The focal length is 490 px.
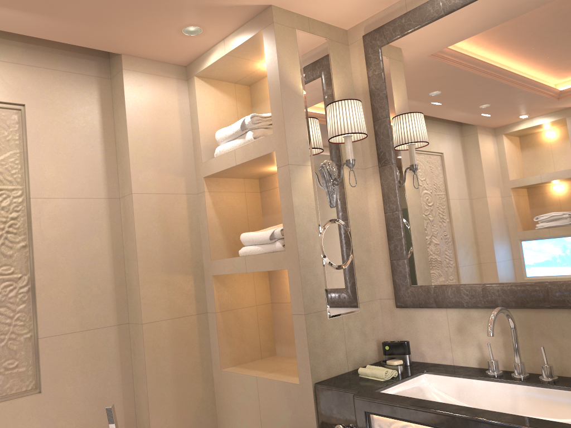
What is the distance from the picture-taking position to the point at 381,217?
2374 mm

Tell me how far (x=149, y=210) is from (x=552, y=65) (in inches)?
73.4

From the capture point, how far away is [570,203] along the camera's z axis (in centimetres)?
173

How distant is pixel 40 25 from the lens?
2158mm

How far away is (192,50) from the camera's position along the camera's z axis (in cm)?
257

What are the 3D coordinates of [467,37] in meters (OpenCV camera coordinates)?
(0.74, -0.72, 2.01)

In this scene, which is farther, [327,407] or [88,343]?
[88,343]

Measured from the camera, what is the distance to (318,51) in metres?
2.34

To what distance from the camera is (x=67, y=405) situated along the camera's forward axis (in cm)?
226

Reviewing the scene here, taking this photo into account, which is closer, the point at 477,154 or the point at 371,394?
the point at 371,394

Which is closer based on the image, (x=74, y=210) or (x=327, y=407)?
(x=327, y=407)

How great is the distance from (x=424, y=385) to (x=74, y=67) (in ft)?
7.31

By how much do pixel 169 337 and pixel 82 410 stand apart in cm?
50

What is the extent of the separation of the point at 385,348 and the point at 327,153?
3.02ft

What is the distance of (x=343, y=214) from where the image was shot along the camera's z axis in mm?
2298

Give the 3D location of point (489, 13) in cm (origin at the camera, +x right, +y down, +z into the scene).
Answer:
(80, -79, 194)

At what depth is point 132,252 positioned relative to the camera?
246 centimetres

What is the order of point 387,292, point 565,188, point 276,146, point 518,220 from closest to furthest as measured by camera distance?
point 565,188
point 518,220
point 276,146
point 387,292

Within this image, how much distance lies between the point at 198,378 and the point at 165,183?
1024mm

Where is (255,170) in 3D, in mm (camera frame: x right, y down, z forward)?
(-157, -228, 2606)

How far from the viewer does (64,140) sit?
2416 millimetres

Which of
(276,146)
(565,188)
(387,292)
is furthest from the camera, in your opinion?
(387,292)

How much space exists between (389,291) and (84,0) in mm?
1829
